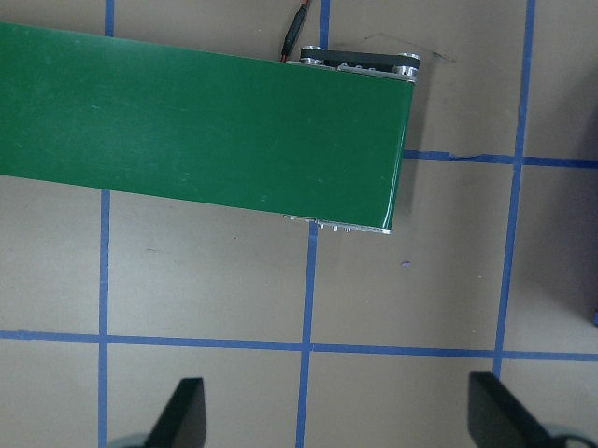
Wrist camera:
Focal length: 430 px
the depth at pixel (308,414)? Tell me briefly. Measured from the camera, pixel (308,414) is 0.538 meters away.
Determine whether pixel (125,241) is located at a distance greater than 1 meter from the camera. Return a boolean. false
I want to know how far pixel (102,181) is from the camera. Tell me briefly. Seen from the camera, pixel (102,181) lies at a depth of 0.432 meters.
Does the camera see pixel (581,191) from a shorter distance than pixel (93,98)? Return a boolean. false
